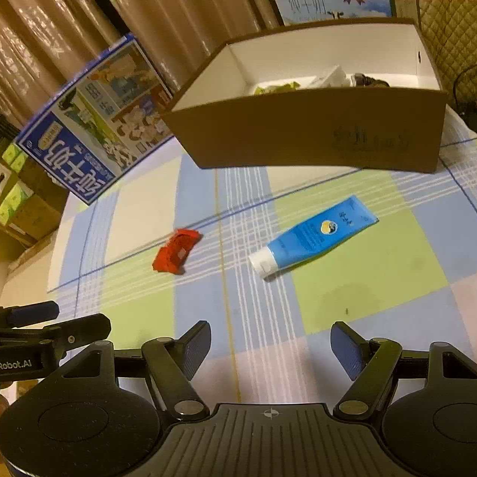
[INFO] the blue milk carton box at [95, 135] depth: 0.40 m
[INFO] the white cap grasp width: 0.02 m
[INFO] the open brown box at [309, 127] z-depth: 0.29 m
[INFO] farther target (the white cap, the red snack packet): The red snack packet
